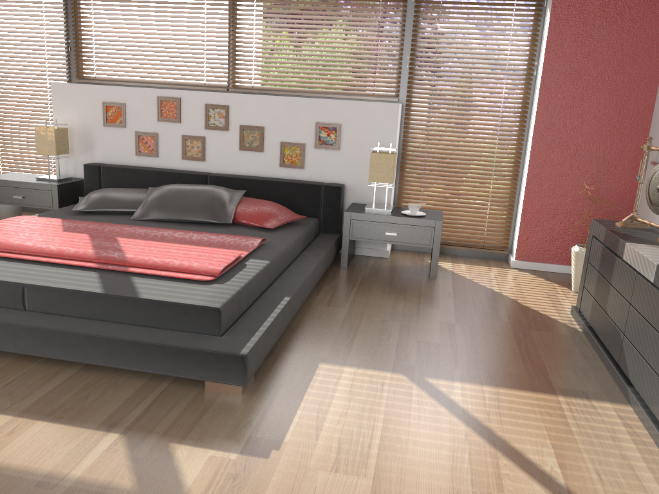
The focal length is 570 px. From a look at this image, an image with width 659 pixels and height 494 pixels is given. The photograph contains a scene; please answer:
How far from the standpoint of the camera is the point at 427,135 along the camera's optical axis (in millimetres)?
4559

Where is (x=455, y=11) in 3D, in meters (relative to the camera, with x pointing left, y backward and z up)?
(-0.96, -4.33, 1.79)

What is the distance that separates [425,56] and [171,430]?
11.3ft

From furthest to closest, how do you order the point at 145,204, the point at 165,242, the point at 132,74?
the point at 132,74 > the point at 145,204 > the point at 165,242

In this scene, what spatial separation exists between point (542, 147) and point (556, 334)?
1.67m

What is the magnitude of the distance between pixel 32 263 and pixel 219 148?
2.07 metres

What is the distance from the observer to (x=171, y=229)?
11.6 ft

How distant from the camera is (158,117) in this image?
4.64m

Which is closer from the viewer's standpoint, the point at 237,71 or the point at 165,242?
the point at 165,242

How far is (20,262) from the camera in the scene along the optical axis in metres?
2.84

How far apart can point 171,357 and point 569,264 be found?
10.8 feet

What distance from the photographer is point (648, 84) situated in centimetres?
404

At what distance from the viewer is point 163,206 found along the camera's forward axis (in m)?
3.93

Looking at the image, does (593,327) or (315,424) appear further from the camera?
(593,327)

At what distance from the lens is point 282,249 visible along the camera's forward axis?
11.2 ft

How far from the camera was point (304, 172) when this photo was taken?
4.54 meters

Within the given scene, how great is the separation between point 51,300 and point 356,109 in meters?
2.66

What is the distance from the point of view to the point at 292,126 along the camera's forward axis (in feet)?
14.7

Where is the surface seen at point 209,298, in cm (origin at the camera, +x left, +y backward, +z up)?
(53, -250, -23)

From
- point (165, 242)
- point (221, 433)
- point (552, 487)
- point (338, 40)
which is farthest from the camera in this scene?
point (338, 40)

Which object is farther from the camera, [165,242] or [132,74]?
[132,74]

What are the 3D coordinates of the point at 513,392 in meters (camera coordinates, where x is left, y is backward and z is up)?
(-0.80, -2.48, -0.63)

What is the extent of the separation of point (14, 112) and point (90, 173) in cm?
121
